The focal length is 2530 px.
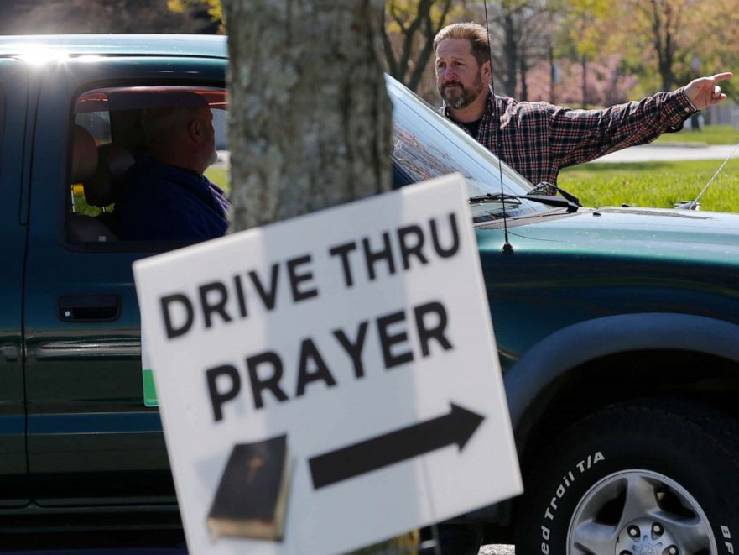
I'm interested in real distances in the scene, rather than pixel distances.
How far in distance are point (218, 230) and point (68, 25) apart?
65.6 metres

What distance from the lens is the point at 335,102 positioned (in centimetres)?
419

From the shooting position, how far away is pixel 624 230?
747 cm

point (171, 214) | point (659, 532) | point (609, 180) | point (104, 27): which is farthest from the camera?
point (104, 27)

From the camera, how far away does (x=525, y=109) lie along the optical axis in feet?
39.4

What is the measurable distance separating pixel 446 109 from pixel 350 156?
27.0 feet

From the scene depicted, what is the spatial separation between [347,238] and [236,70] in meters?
0.39

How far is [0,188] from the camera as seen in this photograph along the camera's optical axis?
7.49 m

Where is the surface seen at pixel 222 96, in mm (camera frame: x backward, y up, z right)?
(-9074, 651, -527)

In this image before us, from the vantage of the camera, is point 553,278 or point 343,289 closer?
point 343,289

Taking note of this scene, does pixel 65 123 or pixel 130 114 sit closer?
pixel 65 123

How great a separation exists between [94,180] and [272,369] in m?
4.80

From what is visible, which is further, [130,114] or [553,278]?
[130,114]

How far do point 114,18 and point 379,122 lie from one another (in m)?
70.6

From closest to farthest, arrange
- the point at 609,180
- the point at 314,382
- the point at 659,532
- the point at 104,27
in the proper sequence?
1. the point at 314,382
2. the point at 659,532
3. the point at 609,180
4. the point at 104,27

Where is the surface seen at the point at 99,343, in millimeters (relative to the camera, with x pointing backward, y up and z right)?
(-7165, -188, -766)

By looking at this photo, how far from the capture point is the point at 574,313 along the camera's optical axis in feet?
22.8

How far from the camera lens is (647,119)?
11.6 meters

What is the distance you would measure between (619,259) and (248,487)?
311cm

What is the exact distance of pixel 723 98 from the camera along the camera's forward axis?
11.0 m

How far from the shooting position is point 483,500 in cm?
414

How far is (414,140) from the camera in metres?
8.05

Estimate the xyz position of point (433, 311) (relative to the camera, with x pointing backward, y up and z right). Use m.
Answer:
(-4.10, -0.06, 0.10)
